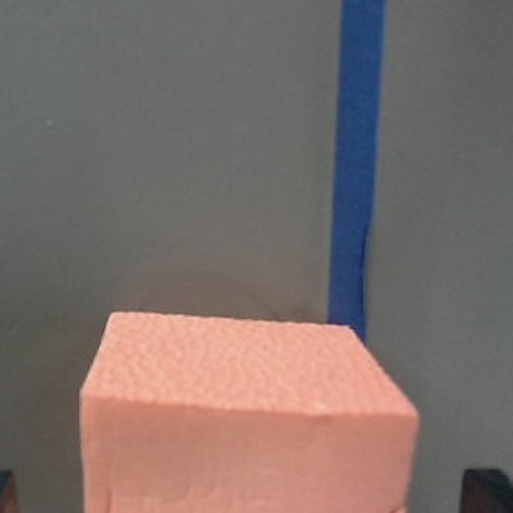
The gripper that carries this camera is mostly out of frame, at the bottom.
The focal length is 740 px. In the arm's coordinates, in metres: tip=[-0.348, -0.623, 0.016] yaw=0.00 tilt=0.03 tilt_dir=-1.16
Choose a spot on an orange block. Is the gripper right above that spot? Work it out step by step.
Orange block: pixel (250, 447)
Spot straight below the gripper: (236, 490)
Gap right in the image ≈ 0.000 m
Gap up in the image ≈ 0.023 m
Image right, in the arm's axes = (cos(yaw), sin(yaw)) = (cos(0.00), sin(0.00)) = (1.000, 0.000)
Image up, in the arm's axes = (-sin(yaw), cos(yaw)) = (0.000, 1.000)
Move = gap right * image right + gap up * image up = 0.000 * (1.000, 0.000) + 0.023 * (0.000, 1.000) = (0.000, 0.023) m
Goal = tip + move = (-0.348, -0.623) + (0.000, 0.023) = (-0.348, -0.600) m
Length of the move = sqrt(0.000^2 + 0.023^2) = 0.023 m
Lined up (within 0.02 m)? 0.023 >= 0.02, so no
